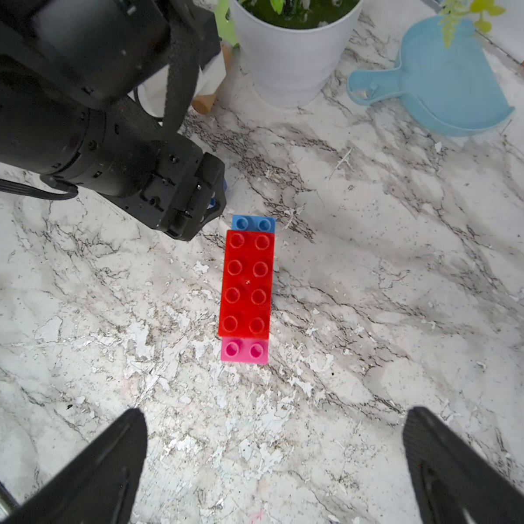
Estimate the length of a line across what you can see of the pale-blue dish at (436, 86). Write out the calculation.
Real span ≈ 11.8 cm
Opposite edges: (401, 41), (447, 136)
Span in the image = sqrt((447 - 401)^2 + (136 - 41)^2) = 106 px
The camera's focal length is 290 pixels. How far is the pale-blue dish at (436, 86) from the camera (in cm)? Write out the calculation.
Distance from the camera = focal length * real span / span in the image = 290 * 11.8 / 106 = 32.3 cm
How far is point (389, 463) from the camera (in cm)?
29.0
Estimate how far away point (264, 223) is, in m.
0.209
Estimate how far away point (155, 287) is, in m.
0.317
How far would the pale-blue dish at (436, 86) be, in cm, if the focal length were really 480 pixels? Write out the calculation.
Distance from the camera = focal length * real span / span in the image = 480 * 11.8 / 106 = 53.4 cm
